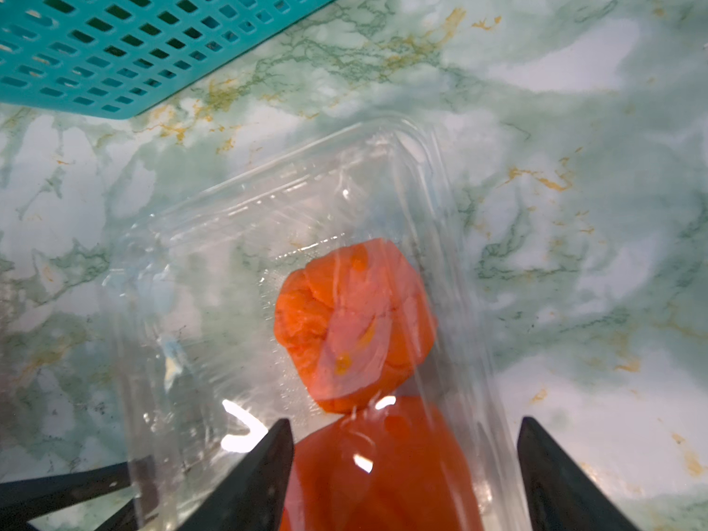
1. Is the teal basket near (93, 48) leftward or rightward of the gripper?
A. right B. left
B
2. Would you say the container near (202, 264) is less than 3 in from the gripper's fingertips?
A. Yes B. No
B
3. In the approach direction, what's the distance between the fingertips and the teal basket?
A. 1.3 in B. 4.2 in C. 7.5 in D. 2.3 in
B
